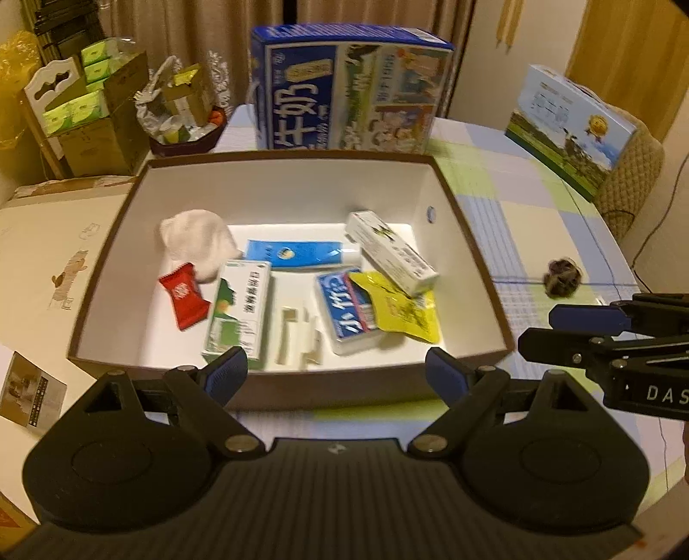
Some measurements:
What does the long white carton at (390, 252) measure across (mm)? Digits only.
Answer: 47
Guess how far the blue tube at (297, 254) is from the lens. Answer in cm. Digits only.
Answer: 38.2
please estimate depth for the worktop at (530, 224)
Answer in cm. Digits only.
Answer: 47.4
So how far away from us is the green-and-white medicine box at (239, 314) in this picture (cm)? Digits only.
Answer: 30.5
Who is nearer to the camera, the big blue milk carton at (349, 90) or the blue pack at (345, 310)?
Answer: blue pack
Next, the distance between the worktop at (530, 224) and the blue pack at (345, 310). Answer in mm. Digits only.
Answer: 378
